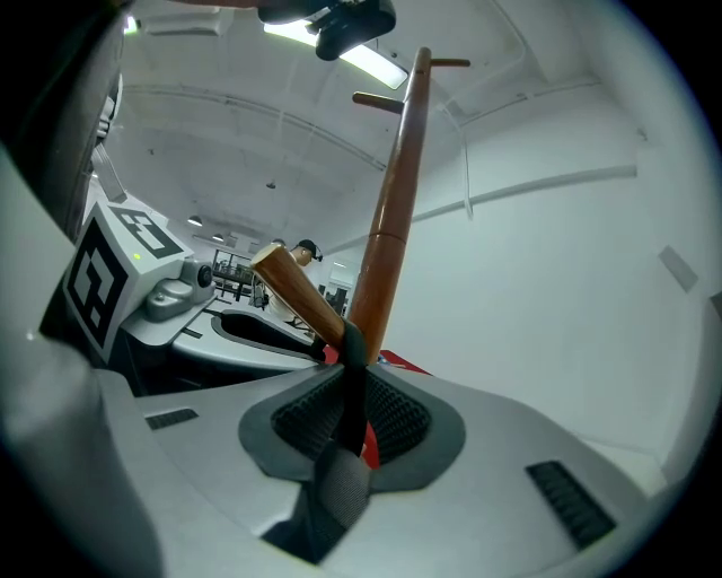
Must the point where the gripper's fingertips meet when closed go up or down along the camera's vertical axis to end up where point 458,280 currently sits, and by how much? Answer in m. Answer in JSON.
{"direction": "up", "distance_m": 0.085}

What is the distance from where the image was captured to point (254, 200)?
4.226 m

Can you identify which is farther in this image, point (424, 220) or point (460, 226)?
point (424, 220)

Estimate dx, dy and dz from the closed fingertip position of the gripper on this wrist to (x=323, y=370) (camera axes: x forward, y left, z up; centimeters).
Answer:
(-1.5, 1.2, 0.3)

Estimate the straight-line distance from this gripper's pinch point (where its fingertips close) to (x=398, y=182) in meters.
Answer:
0.150

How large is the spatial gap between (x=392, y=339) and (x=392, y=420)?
65.25 inches

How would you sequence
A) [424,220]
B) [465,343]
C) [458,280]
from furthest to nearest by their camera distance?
[424,220] → [458,280] → [465,343]

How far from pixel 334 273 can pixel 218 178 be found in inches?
156.26

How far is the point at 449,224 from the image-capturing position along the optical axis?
1284 mm

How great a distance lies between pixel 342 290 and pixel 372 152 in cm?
239.6

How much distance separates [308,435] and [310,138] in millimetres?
3268

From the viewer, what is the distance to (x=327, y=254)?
384.6 centimetres

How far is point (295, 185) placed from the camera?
3498 mm

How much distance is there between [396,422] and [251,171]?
456.5 centimetres

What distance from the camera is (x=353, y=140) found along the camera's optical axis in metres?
2.094

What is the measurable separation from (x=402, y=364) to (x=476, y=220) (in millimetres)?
1251

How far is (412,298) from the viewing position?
152.0cm

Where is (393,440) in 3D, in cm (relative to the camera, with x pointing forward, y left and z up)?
(7.3, -2.0, -8.4)

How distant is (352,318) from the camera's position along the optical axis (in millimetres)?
131

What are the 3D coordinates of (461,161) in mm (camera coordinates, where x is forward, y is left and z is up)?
(1193, -951, 1100)

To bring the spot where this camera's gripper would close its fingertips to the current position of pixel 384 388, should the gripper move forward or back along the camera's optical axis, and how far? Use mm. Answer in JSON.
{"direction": "back", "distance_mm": 25}

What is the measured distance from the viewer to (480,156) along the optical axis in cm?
103.0

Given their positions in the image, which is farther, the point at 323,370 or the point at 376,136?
the point at 376,136

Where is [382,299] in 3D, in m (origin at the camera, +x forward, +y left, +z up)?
(0.125, -0.020, -0.011)

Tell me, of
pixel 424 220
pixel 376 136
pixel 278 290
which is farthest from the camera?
pixel 376 136

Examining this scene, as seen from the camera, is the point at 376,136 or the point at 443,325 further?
the point at 376,136

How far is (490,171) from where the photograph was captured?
0.958 meters
